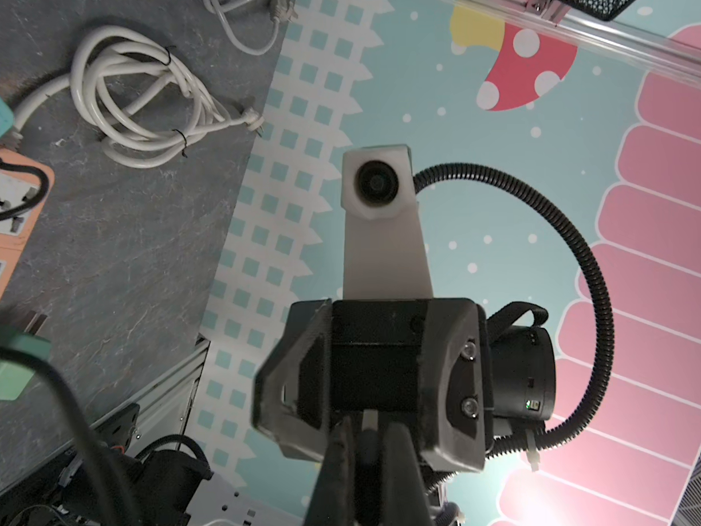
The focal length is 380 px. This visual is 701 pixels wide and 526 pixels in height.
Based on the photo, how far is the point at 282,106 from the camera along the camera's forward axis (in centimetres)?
71.9

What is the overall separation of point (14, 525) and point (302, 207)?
52.5 cm

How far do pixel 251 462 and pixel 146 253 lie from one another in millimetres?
500

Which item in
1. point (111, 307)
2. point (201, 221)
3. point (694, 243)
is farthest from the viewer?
point (694, 243)

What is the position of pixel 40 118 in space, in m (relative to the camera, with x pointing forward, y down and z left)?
(0.282, -0.099, 0.224)

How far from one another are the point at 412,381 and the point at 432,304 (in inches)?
1.60

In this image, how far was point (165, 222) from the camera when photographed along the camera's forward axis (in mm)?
488

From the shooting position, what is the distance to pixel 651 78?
0.643 meters

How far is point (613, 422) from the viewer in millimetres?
708

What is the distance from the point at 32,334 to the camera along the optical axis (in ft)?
1.079

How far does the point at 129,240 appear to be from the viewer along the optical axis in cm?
43.1

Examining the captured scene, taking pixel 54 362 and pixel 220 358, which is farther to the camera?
pixel 220 358

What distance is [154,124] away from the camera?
39.2 cm

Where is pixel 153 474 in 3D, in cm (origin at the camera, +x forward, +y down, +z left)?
(46.4, 22.3, 22.3)

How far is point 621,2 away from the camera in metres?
0.315

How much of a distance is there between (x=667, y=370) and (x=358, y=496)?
84.5cm

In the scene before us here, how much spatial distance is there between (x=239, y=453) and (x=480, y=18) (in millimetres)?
902

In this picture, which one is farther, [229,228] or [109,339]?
[229,228]

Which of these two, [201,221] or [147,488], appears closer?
[147,488]

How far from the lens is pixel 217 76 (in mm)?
487

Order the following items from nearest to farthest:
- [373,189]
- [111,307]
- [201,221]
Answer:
[373,189], [111,307], [201,221]

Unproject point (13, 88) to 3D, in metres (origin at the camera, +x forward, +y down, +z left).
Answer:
(0.256, -0.109, 0.223)

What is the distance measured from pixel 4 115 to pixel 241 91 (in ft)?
1.363
